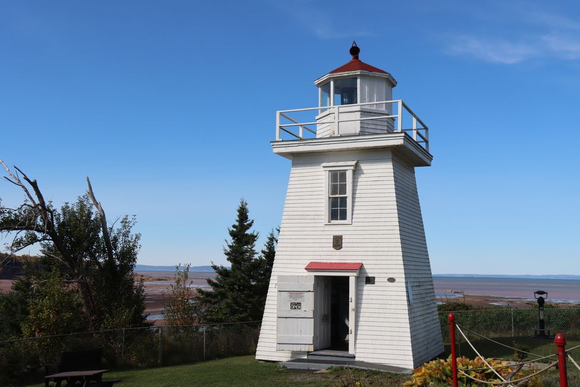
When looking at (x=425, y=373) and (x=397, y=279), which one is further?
(x=397, y=279)

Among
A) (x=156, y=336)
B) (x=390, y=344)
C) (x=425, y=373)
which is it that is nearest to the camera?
(x=425, y=373)

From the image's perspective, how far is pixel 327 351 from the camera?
1424 centimetres

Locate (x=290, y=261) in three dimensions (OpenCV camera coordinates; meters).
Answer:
(0.02, 1.85, 14.89)

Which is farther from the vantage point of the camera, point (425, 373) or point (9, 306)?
point (9, 306)

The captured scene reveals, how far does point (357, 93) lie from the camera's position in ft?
49.6

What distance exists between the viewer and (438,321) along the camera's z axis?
658 inches

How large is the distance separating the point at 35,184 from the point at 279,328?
9.29m

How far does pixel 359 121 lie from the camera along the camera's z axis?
14977 mm

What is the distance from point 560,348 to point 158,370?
36.9ft

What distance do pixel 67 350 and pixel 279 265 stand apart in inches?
239

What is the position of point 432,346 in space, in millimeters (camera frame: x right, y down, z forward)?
(3955, 4261, 15266)

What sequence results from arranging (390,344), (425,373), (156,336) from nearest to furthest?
(425,373), (390,344), (156,336)

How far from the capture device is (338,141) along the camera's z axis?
14.5 meters

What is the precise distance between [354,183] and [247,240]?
47.7ft

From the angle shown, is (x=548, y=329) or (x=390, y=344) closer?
(x=390, y=344)

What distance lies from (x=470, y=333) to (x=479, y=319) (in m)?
1.66

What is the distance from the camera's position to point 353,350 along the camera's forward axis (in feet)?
45.2

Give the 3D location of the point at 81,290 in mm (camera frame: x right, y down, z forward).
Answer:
(-6852, 3201, 18062)

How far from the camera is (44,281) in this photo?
16969 mm

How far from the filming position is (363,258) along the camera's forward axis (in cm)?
1418

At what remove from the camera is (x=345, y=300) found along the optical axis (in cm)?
1627

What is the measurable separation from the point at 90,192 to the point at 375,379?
12751 millimetres
